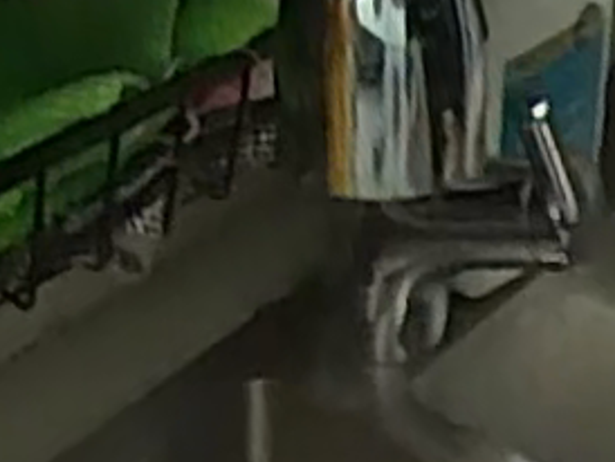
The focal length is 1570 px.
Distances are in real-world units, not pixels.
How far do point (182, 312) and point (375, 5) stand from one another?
11.35 inches

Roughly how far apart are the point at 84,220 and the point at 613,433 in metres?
0.458

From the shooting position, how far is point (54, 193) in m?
0.399

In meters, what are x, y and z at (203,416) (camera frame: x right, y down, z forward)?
(-0.040, 0.071, 0.613)

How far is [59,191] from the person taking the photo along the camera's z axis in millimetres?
400

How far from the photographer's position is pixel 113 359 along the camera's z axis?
61.2cm

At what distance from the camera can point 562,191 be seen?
512 millimetres

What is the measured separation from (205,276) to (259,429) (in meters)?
0.061

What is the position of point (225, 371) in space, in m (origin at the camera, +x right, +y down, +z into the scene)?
(-0.032, 0.055, 0.624)

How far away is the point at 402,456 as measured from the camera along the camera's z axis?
60.3cm

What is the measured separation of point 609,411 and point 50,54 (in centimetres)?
47.2

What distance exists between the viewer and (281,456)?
0.601m

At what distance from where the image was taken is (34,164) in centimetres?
36.9

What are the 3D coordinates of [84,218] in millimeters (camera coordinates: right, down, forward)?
(-58, -3, 410)

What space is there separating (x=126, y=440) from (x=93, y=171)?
0.219m

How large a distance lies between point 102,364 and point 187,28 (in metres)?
0.238

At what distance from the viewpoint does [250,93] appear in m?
0.435

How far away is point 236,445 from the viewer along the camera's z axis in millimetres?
621
